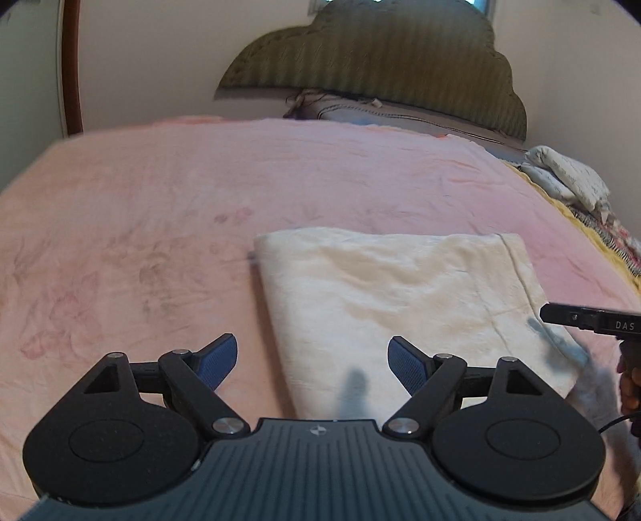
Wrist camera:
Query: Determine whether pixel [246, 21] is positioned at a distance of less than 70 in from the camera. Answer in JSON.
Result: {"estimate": true}
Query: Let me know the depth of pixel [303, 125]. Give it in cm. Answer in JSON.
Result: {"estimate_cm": 63.1}
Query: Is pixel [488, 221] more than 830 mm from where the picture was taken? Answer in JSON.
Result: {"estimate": false}
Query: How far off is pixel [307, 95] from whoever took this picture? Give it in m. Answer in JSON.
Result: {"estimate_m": 1.250}
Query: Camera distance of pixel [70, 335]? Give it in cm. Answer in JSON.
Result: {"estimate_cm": 18.6}
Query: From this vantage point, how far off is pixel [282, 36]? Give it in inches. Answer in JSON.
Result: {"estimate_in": 42.9}
